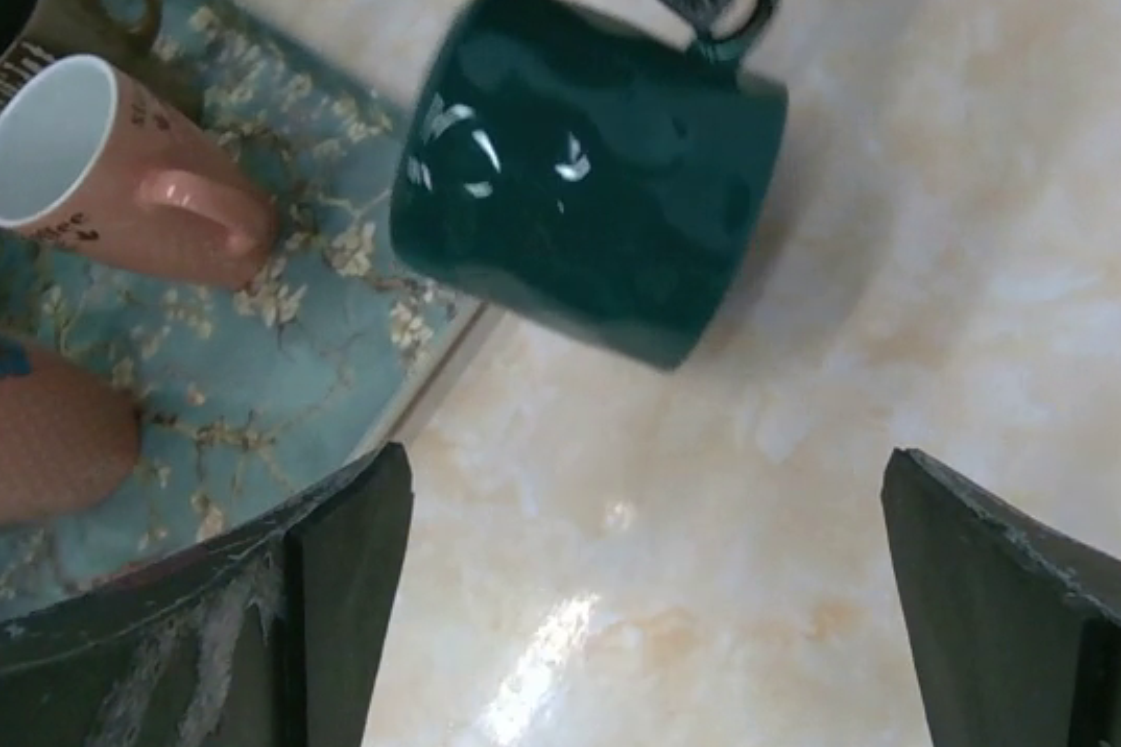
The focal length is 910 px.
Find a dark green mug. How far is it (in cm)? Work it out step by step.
Pixel: (595, 136)
Opposite edges: (442, 52), (773, 168)
Apparent size = √((773 - 442)² + (168 - 52)²) = 351 px
True size ≈ 8.3 cm
Depth = focal length × true size / apparent size = 910 × 8.3 / 351 = 21.5 cm
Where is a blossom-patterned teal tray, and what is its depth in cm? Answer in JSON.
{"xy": [276, 370], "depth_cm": 35.6}
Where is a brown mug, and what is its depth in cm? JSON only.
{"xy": [30, 17], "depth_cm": 34.6}
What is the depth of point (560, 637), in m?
0.277
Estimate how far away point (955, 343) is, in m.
0.256
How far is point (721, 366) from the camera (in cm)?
28.4
